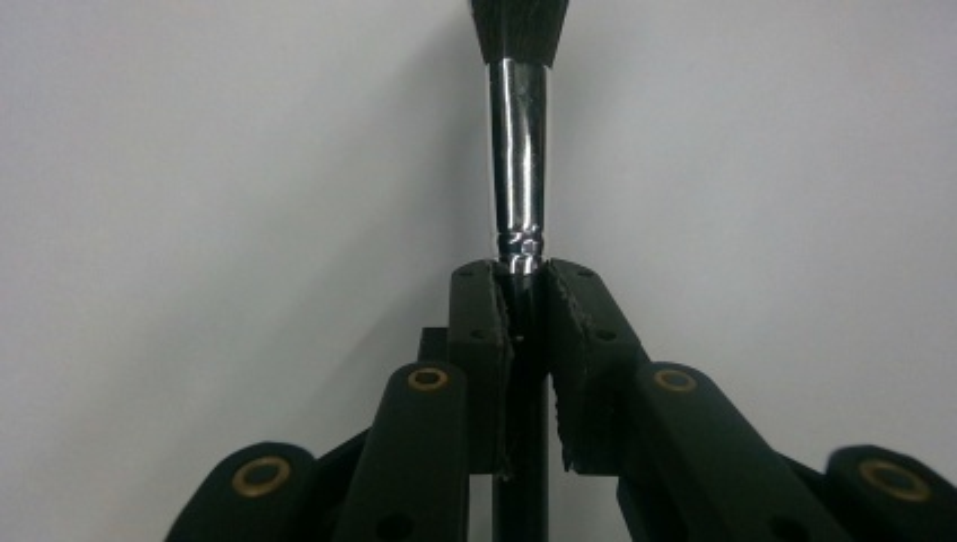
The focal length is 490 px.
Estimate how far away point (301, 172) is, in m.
0.140
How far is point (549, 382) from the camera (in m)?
0.092
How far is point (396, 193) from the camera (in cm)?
13.7
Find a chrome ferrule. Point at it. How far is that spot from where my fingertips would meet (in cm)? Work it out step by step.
Where the fingertips would meet: pixel (520, 303), depth ≈ 11.4 cm
Chrome ferrule: pixel (515, 77), depth ≈ 8.7 cm
Forward = object depth - fingertip depth = 8.7 - 11.4 = -2.7 cm
Right of the fingertips ≈ -0.3 cm
Down from the fingertips ≈ -4.2 cm
Straight-line distance = sqrt(forward^2 + right^2 + down^2) = sqrt((-2.7)^2 + (-0.3)^2 + (-4.2)^2) = 5.0 cm
